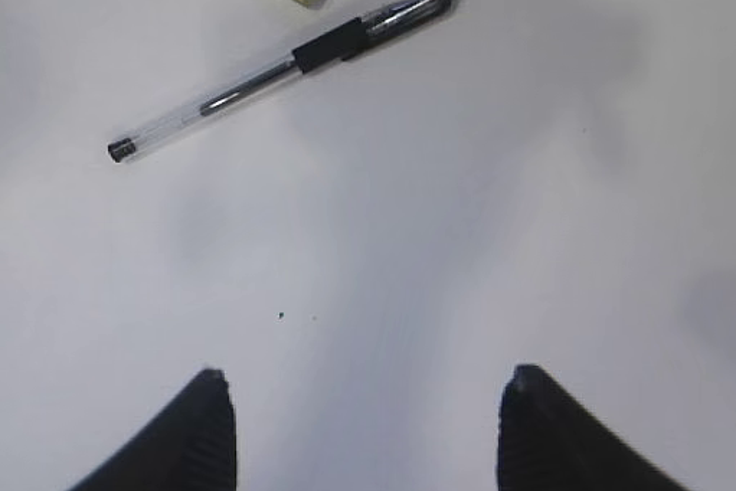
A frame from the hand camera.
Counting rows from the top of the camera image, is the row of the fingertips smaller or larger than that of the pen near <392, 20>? larger
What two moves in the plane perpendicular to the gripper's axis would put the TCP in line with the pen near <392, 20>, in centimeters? right 1.6 and up 3.7
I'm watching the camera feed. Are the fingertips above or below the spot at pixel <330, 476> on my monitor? above
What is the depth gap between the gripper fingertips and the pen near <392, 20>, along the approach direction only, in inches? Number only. 7.2
